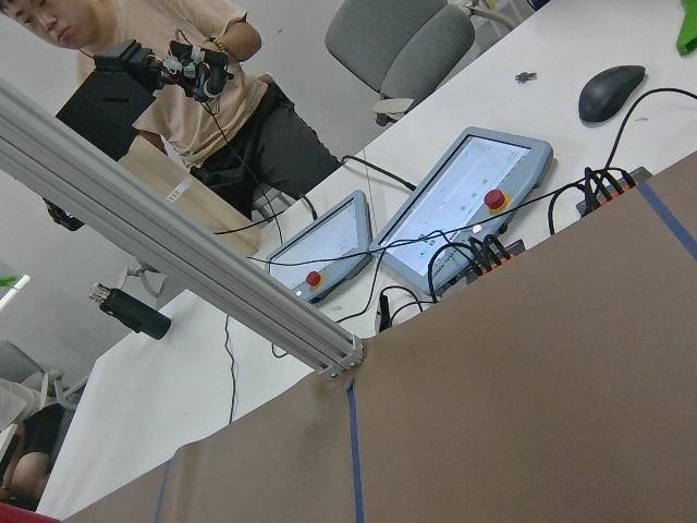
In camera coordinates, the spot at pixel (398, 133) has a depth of 1.17 m.
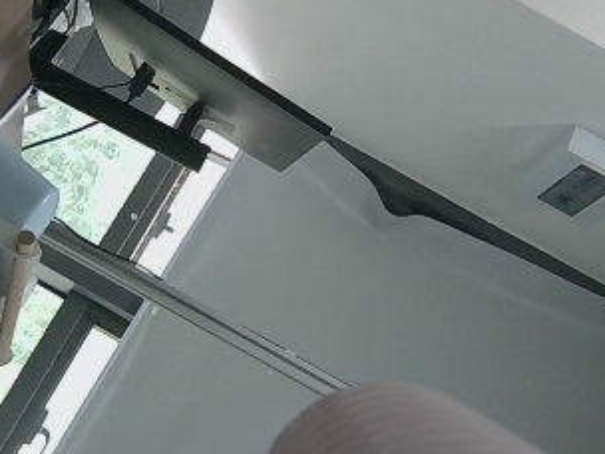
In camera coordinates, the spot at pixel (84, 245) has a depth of 1.39 m.
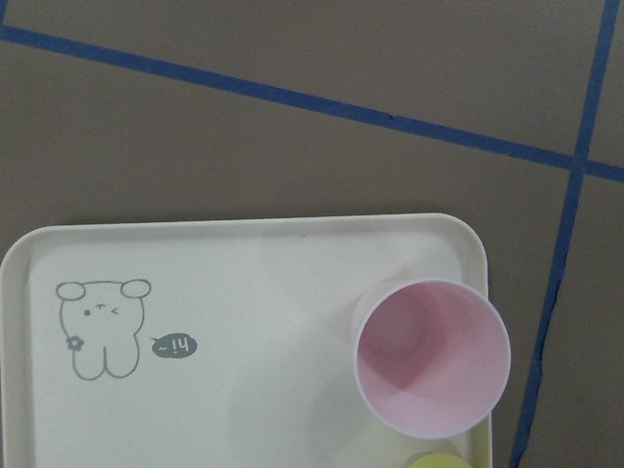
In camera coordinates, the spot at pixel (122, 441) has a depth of 0.29 m.
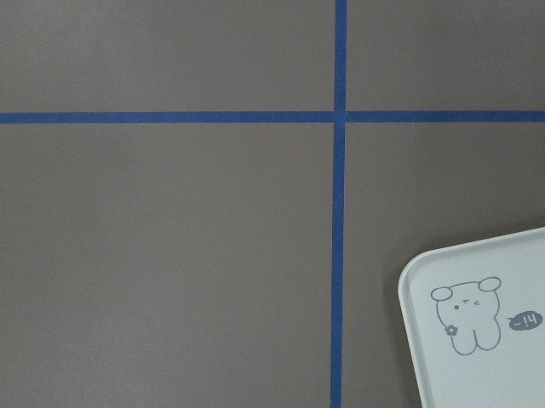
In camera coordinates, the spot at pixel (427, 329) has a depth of 0.34 m.
